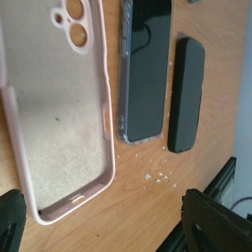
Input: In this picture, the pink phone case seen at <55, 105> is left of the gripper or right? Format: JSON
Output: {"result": "left"}
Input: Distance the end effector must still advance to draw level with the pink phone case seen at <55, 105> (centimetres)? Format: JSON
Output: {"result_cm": 5.8}
